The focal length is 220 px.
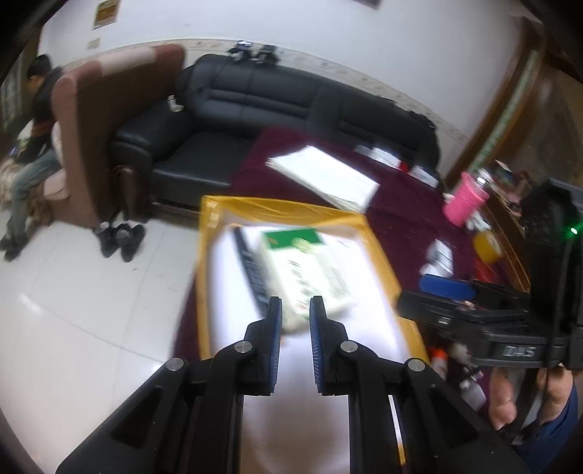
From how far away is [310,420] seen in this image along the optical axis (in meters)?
0.153

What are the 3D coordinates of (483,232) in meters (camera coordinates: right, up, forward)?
(0.550, 0.041, 0.468)

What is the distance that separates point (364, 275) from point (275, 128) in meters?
0.424

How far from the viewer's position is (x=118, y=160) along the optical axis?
2.433ft

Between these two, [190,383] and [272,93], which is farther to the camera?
[272,93]

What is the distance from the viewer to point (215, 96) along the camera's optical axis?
99.4cm

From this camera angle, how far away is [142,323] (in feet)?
2.445

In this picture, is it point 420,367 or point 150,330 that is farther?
point 150,330

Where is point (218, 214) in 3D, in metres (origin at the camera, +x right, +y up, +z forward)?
(-0.076, 0.032, 0.219)

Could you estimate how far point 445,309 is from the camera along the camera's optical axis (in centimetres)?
9.5

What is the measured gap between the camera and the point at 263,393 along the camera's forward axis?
0.066 m

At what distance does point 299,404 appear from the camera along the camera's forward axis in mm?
162

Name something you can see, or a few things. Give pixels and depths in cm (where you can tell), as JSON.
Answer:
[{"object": "seated person", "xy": [33, 146]}, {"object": "pink cup", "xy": [465, 202], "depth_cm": 46.1}, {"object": "black sofa", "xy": [273, 109], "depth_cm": 108.1}, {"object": "box", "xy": [306, 274], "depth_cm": 20.4}, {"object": "black pen", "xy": [250, 266], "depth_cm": 22.3}]

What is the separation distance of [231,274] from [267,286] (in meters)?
0.042

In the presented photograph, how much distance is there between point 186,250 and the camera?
1023 mm

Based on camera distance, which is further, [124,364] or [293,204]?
[124,364]

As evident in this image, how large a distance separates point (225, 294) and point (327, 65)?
1.514m

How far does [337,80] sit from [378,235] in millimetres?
1343
